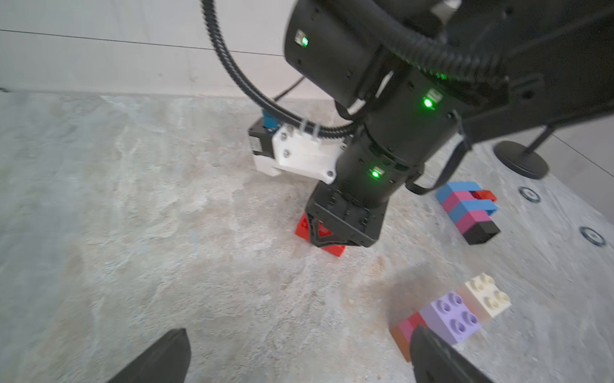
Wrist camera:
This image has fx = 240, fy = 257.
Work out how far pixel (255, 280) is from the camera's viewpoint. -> ~25.0 cm
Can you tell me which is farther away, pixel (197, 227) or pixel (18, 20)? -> Pixel (18, 20)
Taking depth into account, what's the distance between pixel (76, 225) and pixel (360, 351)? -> ~32.0 cm
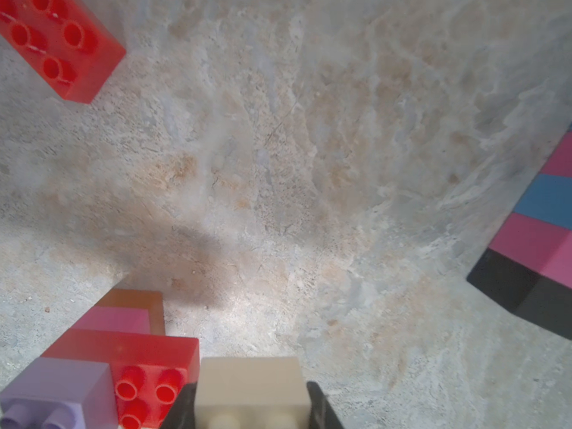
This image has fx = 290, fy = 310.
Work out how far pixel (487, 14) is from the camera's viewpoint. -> ~14.0 cm
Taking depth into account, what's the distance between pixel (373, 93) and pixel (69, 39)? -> ~13.3 cm
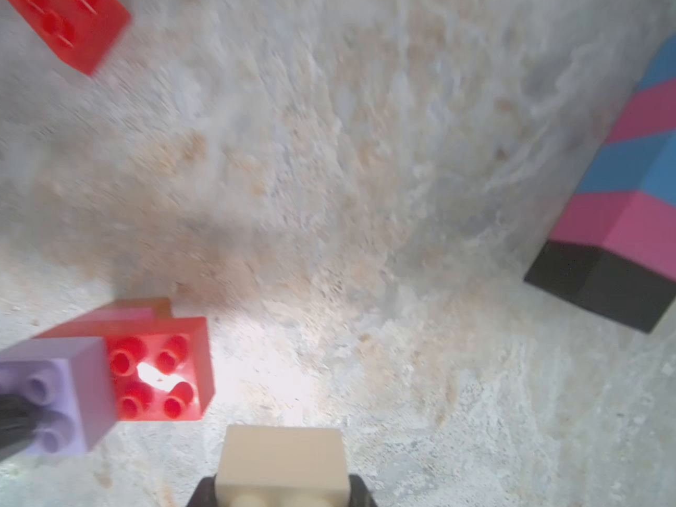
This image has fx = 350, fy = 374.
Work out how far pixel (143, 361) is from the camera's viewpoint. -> ~11.1 cm
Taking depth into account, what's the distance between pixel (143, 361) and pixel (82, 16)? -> ~12.8 cm
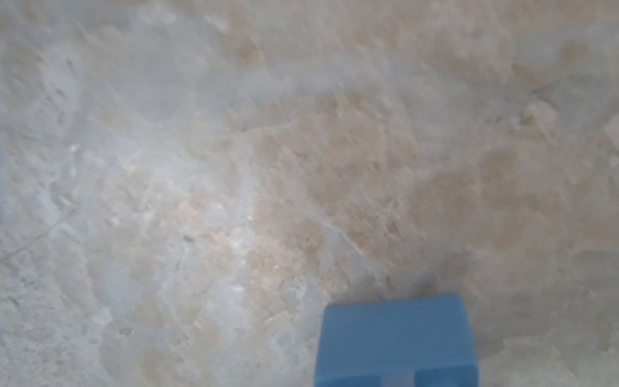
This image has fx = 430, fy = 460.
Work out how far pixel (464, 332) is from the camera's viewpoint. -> ~8.3 cm
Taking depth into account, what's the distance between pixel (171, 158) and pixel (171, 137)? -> ~0.4 cm
